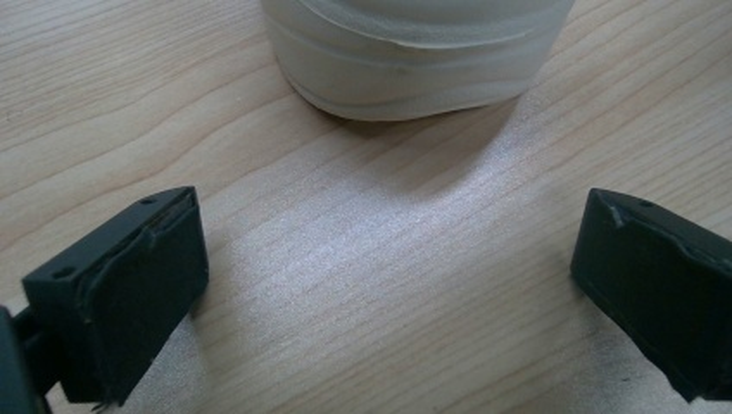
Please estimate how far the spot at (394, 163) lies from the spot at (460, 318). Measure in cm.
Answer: I get 5 centimetres.
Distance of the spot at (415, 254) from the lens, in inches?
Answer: 4 inches.
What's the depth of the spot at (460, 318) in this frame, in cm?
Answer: It's about 10 centimetres away.
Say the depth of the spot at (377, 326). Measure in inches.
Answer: 4 inches, roughly.
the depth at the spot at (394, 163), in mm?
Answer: Around 113 millimetres.
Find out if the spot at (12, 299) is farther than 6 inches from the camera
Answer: No
